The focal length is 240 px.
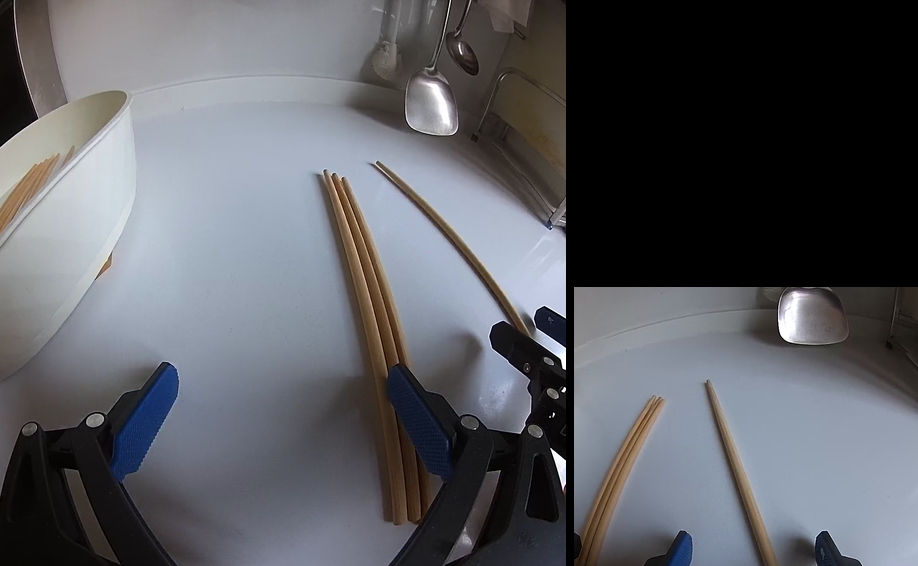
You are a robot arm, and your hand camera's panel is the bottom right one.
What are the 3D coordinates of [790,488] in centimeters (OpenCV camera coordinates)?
(2.8, 3.8, 14.1)

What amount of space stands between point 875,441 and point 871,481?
42 millimetres

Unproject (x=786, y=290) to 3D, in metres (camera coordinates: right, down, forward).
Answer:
(0.050, -0.186, 0.276)

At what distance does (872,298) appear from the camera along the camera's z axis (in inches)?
12.09

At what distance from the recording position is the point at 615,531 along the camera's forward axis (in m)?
0.13

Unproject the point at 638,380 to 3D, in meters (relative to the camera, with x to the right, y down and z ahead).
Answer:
(-0.141, -0.068, 0.289)

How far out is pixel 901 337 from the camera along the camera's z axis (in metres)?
0.31

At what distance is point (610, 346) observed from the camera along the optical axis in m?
0.40

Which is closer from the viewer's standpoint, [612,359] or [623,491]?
[623,491]

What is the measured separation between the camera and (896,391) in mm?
224

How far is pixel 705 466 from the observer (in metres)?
0.16

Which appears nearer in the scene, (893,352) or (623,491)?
(623,491)

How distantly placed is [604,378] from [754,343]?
238mm

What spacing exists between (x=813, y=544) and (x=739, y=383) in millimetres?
176

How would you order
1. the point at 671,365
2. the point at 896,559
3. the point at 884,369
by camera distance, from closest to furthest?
the point at 896,559, the point at 884,369, the point at 671,365

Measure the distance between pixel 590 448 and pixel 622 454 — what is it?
5.4cm

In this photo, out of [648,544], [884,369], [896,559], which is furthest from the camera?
[884,369]

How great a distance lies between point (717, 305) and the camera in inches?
14.34

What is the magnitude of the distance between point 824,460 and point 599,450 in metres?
0.20

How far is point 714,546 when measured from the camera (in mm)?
116

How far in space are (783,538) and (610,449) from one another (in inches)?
6.60

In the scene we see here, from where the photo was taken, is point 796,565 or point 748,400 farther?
point 748,400

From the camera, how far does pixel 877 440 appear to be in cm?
16.7
